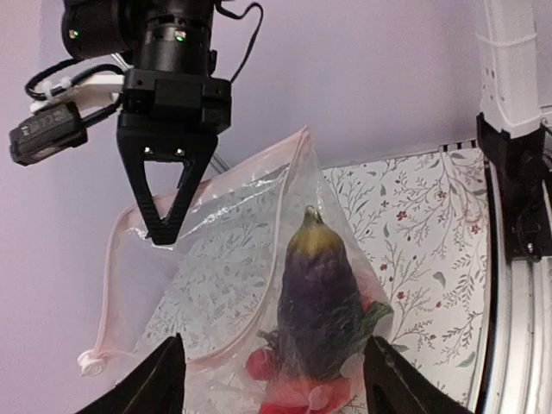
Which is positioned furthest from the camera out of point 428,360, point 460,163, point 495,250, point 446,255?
point 460,163

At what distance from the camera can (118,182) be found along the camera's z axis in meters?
0.680

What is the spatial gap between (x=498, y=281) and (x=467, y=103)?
0.351m

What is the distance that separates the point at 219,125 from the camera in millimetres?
168

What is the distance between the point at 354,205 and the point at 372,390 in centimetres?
47.3

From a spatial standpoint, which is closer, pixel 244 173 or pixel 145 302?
pixel 244 173

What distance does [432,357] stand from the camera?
281 mm

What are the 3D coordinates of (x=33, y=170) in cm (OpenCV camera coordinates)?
(-55.0, -7.6, 51.6)

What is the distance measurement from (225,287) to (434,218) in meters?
0.422

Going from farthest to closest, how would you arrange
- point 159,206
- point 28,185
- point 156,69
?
point 28,185
point 159,206
point 156,69

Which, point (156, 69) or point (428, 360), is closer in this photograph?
point (156, 69)

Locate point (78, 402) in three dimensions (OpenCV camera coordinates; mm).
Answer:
(-483, 493, 502)

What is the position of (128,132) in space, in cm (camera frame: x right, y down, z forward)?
(-8.7, -4.3, 16.0)

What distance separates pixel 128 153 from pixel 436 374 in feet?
1.219

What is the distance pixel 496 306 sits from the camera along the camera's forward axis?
269 mm

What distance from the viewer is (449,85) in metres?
0.450

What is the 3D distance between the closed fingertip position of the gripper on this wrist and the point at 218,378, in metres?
0.426

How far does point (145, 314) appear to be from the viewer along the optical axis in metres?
0.683

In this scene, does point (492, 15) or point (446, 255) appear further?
point (446, 255)

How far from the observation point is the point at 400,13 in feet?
1.284

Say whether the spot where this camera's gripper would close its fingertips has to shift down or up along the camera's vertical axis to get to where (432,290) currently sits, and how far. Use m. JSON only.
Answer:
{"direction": "down", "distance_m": 0.063}

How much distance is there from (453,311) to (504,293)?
0.070 metres

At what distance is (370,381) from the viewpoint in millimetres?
84

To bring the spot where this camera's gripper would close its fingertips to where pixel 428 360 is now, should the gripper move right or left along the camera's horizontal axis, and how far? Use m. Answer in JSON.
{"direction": "right", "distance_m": 0.183}

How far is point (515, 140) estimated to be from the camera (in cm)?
22.8

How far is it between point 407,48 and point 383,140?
0.721 ft

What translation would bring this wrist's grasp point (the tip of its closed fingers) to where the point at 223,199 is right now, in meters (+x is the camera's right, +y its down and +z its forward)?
(-0.036, -0.055, 0.114)
